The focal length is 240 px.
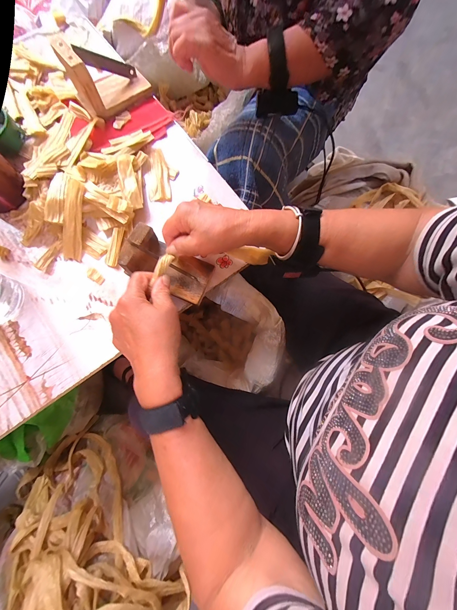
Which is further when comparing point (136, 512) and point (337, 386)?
point (136, 512)

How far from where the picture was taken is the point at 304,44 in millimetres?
327

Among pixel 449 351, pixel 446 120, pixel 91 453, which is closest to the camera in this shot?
pixel 449 351

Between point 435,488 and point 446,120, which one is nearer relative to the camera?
point 435,488

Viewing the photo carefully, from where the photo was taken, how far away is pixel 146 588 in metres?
0.45

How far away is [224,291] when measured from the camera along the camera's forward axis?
1.451 ft

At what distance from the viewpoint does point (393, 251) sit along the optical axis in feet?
0.88

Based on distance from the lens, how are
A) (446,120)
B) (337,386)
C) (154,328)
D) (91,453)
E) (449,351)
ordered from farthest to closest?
(446,120) > (91,453) > (337,386) > (154,328) > (449,351)

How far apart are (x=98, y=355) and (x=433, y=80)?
1576 millimetres

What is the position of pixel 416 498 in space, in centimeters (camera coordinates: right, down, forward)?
(10.9, 11.2, 13.9)

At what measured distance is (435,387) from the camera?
0.17 m

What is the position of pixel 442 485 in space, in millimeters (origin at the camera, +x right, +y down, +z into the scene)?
(119, 100, 132)

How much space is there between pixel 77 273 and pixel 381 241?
1.296 feet

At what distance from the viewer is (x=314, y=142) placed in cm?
53.1

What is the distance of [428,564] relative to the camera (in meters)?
0.12

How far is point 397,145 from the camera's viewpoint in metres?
0.99

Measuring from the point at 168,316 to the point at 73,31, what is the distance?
23.34 inches

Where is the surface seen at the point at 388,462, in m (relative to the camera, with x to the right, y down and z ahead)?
(0.107, 0.105, 0.160)

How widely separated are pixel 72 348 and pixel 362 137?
4.049 ft

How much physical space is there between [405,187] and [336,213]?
0.51 metres

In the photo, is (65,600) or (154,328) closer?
(154,328)

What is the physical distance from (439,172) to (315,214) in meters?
1.08

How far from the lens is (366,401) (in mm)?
198
